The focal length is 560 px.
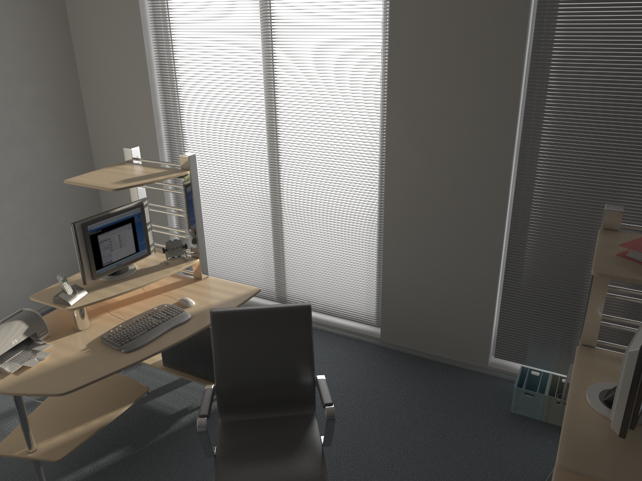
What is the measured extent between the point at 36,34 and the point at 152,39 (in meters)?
0.91

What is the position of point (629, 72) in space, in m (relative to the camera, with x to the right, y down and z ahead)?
(1.62, -0.89, 2.93)

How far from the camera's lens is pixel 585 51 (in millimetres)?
2990

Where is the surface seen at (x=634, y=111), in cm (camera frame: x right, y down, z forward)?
(168, -69, 298)

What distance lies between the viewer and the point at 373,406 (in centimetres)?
357

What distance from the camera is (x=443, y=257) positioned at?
12.2 ft

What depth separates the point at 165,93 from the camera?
443cm

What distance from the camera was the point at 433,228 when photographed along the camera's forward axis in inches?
145

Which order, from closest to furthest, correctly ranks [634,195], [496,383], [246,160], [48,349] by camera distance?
[48,349] → [634,195] → [496,383] → [246,160]

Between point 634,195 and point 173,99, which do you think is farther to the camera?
point 173,99

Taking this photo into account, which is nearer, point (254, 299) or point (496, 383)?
point (496, 383)

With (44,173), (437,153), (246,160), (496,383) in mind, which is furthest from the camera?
(44,173)

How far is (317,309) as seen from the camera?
4486 mm

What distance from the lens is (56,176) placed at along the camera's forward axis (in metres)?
4.70

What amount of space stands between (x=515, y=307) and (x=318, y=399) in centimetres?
144

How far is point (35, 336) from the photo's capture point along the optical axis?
2.98m

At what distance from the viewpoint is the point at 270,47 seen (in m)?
3.85

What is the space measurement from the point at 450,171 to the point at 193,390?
2.23m

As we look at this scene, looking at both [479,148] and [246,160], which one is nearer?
[479,148]

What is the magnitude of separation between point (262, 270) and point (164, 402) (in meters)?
1.38

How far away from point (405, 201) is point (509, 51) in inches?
44.2

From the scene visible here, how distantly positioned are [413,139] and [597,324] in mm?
1583

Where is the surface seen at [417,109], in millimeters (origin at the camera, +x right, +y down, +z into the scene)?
(599, -813, 3460)
